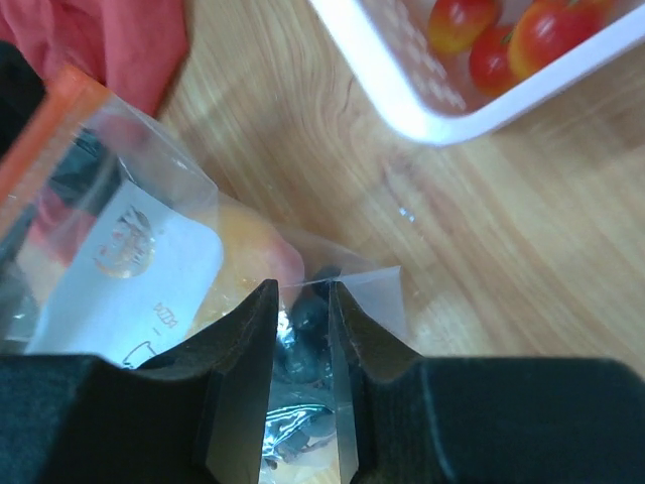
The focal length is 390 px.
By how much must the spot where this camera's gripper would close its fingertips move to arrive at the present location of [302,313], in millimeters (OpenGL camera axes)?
(-1, -14, -30)

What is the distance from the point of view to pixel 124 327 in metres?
0.14

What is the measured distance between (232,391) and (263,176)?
16.8 centimetres

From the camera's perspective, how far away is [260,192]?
230 millimetres

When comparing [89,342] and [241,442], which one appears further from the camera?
[89,342]

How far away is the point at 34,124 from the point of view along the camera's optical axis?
135mm

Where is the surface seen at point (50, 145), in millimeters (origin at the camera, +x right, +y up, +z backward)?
(-96, 33, -138)

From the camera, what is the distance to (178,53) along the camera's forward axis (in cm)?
23.7

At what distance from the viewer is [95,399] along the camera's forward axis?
0.115ft

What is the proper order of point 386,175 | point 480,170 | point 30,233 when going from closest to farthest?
1. point 30,233
2. point 480,170
3. point 386,175

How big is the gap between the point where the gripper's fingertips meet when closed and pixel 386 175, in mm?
77

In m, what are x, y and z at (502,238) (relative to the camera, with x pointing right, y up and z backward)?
(0.080, 0.000, -0.171)

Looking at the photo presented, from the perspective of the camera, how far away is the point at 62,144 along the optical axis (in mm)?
140

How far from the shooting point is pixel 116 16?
0.23 m

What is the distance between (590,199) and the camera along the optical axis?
0.505ft

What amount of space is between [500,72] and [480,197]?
5.3 centimetres

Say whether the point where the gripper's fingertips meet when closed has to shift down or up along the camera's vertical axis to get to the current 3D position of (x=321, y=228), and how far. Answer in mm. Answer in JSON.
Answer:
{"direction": "up", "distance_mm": 26}

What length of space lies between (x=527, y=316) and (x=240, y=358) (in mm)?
141

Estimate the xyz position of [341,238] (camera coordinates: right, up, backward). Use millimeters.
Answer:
(11, 0, -209)

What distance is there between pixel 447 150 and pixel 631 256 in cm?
8.3

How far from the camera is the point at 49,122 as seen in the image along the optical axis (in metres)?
0.14

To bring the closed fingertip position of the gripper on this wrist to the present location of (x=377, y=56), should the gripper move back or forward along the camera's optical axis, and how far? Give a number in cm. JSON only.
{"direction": "back", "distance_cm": 4.7}

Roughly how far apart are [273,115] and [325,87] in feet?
0.11

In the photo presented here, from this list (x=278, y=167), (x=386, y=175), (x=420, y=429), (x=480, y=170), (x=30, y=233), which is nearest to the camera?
(x=420, y=429)

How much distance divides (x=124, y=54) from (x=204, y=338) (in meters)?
0.21

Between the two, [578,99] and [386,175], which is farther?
[386,175]

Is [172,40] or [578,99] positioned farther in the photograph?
[172,40]
